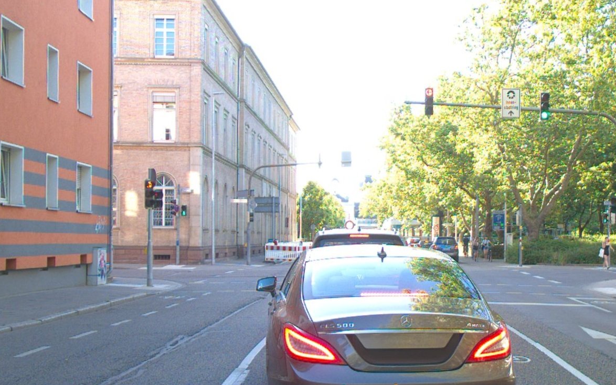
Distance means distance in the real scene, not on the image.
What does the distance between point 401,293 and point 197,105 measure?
3990 centimetres

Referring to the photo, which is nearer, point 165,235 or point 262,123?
point 165,235

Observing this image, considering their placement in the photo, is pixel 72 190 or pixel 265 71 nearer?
pixel 72 190

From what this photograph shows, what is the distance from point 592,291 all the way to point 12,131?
16.7 meters

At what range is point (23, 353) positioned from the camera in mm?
11856

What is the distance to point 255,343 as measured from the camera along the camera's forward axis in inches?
489

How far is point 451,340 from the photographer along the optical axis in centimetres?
552

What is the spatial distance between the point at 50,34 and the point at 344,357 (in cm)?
1935

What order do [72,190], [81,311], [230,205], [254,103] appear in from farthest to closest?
[254,103] → [230,205] → [72,190] → [81,311]

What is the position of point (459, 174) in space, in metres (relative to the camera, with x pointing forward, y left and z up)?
(68.79, -12.38, 1.43)

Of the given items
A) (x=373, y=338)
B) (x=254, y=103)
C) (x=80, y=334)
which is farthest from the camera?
(x=254, y=103)

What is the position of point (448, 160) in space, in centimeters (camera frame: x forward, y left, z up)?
(6641, -1112, 244)

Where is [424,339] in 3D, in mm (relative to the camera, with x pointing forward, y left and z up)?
(5688, -788, -954)

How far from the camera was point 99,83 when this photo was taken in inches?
1063

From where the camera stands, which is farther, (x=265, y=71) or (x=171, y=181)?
(x=265, y=71)

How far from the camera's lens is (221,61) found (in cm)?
5100

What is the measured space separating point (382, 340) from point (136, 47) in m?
41.8

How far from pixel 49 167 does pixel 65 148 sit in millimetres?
836

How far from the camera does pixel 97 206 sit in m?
26.7

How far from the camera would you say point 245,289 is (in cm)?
2530

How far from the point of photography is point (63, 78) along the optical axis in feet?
78.2

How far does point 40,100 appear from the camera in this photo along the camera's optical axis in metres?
22.3

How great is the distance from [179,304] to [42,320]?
176 inches
